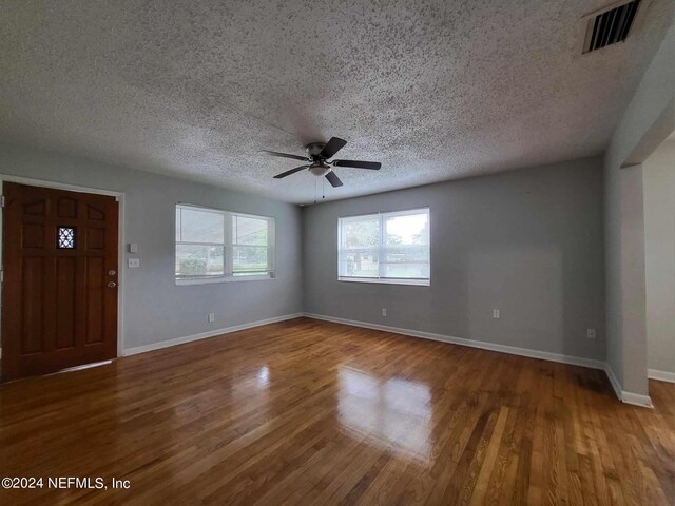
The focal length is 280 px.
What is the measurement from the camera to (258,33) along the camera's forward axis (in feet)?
4.94

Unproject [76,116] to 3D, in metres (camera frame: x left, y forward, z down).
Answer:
(2.25, 2.40, -1.18)

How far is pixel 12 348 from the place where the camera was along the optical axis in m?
2.96

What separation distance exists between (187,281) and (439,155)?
4.09m

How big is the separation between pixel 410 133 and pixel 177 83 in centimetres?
198

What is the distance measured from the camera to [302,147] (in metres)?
2.95

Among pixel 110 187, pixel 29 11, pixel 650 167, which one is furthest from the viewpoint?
pixel 110 187

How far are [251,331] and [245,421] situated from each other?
9.37 feet

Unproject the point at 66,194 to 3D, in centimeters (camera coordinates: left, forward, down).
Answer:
(322, 331, -70)

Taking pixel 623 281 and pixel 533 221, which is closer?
pixel 623 281

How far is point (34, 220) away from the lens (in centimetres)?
311

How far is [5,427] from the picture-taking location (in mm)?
2117

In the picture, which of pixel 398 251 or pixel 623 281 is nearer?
pixel 623 281

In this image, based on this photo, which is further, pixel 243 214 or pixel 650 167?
pixel 243 214

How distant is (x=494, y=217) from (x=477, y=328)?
1611mm

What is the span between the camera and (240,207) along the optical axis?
5.09 metres

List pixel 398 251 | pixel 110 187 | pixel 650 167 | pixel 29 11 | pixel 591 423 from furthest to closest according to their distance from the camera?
pixel 398 251, pixel 110 187, pixel 650 167, pixel 591 423, pixel 29 11

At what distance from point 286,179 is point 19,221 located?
3.02m

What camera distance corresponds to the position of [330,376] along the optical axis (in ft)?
9.98

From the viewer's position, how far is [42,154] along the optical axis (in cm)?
316

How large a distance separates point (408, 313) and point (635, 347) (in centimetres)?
268

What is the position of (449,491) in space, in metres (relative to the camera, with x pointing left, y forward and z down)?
(-0.62, 1.54, 1.32)

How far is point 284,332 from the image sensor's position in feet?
16.0
